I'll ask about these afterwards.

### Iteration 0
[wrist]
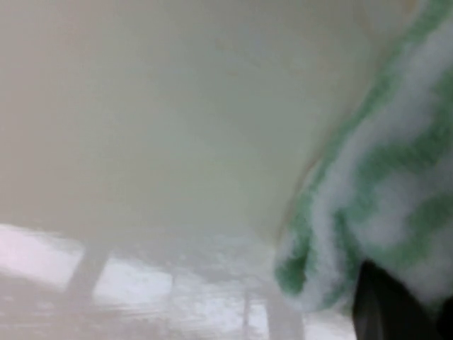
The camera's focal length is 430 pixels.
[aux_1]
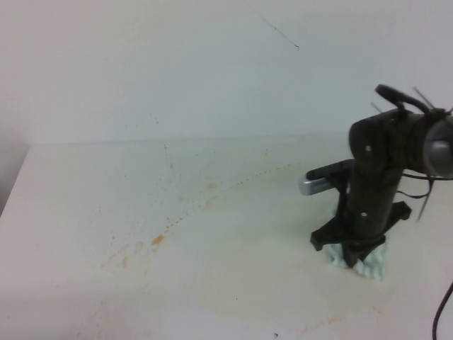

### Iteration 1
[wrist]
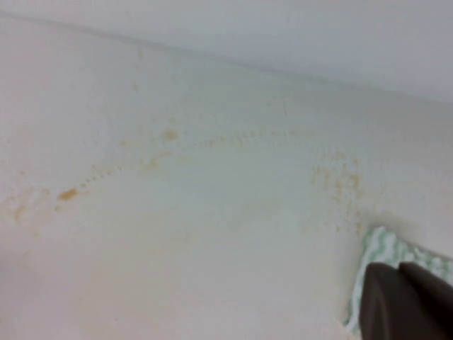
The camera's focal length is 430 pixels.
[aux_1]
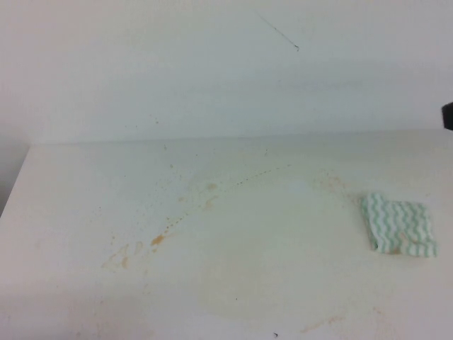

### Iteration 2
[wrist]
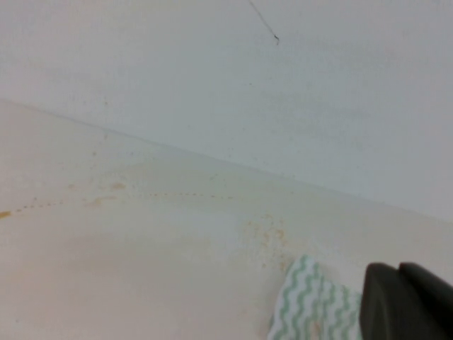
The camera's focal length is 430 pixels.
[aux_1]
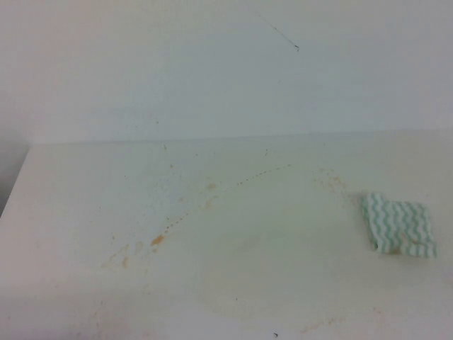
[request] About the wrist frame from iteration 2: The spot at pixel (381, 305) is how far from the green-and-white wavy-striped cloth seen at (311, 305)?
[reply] 31.1 centimetres
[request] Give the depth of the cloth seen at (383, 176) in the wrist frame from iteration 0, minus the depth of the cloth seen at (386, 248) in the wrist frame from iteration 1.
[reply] -32.9 centimetres
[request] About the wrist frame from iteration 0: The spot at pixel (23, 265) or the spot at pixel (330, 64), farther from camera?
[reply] the spot at pixel (23, 265)
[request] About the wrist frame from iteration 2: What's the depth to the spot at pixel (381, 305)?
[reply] 9.7 centimetres
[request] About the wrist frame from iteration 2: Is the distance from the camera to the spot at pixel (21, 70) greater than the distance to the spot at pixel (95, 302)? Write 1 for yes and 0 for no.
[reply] 1
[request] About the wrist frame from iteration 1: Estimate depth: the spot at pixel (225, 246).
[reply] 46.2 centimetres
